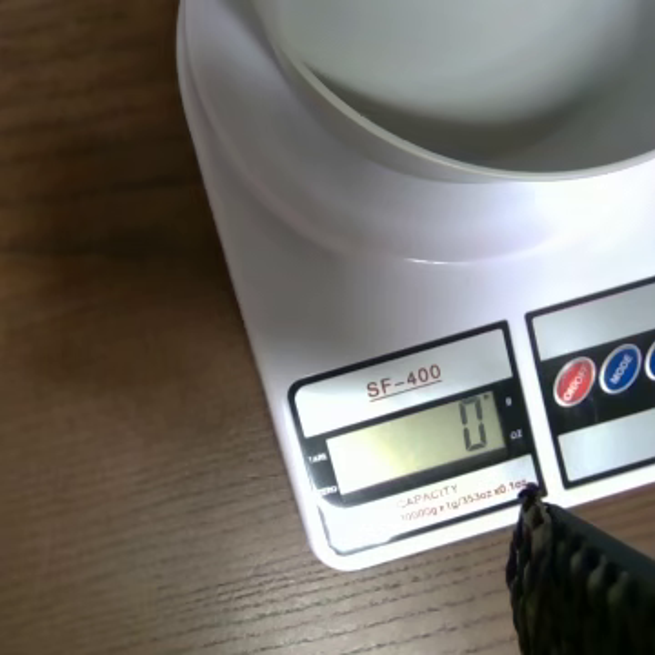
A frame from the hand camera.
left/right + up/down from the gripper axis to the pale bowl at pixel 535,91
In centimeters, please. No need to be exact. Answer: right 8 centimeters, up 6 centimeters
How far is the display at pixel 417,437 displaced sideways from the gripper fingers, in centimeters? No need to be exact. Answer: right 5 centimeters
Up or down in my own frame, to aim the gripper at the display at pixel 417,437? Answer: down
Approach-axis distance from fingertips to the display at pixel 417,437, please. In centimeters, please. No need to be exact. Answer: 7 centimeters
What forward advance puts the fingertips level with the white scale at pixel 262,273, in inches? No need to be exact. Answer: 4 inches
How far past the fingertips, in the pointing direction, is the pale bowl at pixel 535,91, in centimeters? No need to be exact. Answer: 10 centimeters
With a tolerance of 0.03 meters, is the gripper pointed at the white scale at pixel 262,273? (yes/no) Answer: yes
